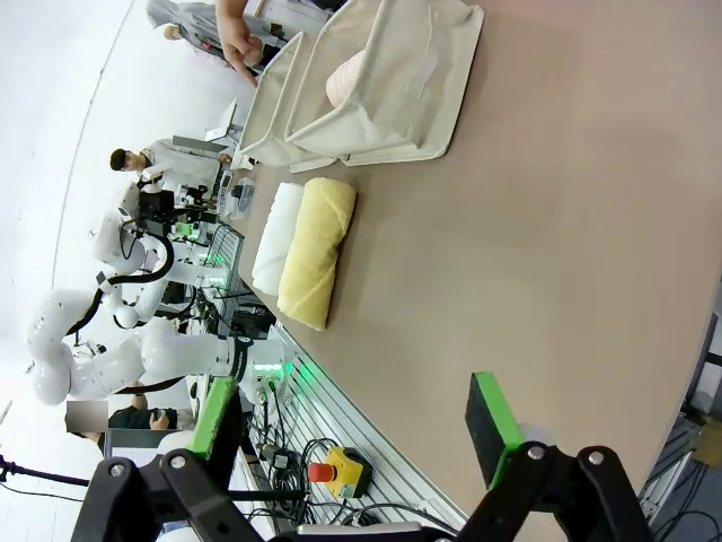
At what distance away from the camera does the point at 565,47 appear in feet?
1.015

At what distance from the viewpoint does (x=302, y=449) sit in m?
0.933

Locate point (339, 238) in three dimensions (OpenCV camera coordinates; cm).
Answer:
(-3.5, -6.0, 60.1)

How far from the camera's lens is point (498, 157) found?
37.4cm

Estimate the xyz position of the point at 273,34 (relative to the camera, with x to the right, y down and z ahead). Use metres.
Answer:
(-0.581, -1.598, 2.297)

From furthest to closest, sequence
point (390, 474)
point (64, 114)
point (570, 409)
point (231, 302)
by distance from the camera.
point (64, 114) → point (231, 302) → point (390, 474) → point (570, 409)

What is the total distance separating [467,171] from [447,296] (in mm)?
133

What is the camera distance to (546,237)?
0.314m

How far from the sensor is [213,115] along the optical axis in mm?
4483

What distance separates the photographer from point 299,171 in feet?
2.861

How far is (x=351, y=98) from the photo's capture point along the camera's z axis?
37.8cm

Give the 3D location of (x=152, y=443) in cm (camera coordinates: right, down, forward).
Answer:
(-72.7, 56.7, 121.2)

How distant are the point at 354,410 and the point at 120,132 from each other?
15.411 ft

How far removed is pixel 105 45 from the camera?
3669 millimetres

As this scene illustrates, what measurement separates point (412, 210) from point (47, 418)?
470.1 cm

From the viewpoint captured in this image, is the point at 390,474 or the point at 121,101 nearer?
the point at 390,474

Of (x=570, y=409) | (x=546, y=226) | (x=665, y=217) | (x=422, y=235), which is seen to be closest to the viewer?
(x=665, y=217)

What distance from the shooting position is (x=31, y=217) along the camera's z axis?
350.2 cm

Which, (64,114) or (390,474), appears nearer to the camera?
(390,474)

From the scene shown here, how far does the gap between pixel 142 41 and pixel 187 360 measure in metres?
4.921

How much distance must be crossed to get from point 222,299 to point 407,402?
6.003ft

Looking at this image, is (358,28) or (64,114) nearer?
(358,28)

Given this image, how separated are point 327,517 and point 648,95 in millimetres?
889
